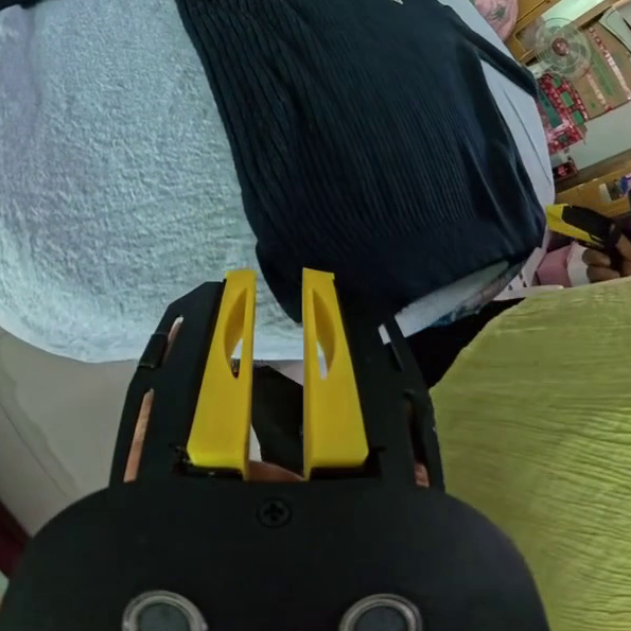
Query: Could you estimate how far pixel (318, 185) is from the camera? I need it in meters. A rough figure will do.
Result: 0.23 meters
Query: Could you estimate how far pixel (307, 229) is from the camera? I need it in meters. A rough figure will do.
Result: 0.22 meters
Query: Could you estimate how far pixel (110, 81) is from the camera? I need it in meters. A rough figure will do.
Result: 0.16 meters
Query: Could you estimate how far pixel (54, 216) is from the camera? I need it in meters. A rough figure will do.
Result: 0.14 meters
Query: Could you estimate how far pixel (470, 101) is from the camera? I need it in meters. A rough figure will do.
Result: 0.37 meters
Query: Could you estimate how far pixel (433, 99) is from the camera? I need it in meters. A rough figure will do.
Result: 0.32 meters
